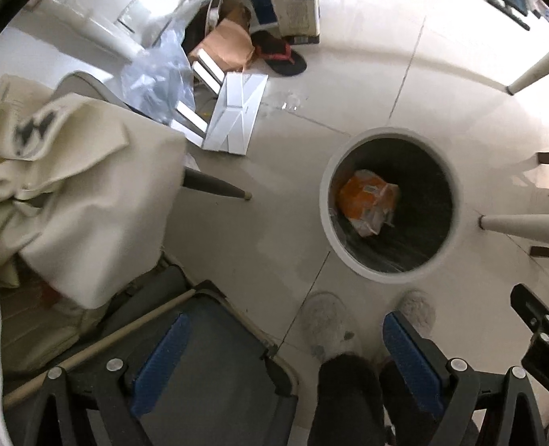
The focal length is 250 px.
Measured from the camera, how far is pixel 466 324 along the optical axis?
526 mm

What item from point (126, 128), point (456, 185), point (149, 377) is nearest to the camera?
point (149, 377)

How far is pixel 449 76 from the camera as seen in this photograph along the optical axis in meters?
0.540

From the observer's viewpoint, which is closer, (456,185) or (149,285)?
(456,185)

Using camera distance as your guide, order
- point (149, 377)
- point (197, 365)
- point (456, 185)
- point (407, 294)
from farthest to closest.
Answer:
point (407, 294)
point (197, 365)
point (456, 185)
point (149, 377)

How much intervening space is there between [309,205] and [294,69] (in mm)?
420

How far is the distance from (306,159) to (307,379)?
632 mm

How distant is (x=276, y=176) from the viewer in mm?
643

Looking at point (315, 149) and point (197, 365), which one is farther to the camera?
point (315, 149)

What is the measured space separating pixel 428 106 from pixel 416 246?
468mm

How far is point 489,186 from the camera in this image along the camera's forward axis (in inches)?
20.57

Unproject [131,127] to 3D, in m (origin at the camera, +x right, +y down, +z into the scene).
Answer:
(-0.145, -0.100, 0.206)

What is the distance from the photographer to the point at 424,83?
0.561 meters

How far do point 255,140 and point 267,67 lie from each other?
25.6cm

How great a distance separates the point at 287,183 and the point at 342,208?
0.201 meters

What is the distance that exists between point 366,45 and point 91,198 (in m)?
0.823

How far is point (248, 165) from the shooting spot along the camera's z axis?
657 millimetres

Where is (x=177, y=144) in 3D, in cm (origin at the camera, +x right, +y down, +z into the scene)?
(-9.8, -8.0, 22.5)

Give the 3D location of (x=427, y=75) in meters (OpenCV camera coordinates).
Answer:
(0.467, -0.477, 0.558)

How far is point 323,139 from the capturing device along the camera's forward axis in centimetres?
62.1

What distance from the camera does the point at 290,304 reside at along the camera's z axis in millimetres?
635

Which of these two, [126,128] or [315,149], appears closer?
[126,128]

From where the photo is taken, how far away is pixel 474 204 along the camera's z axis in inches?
21.03
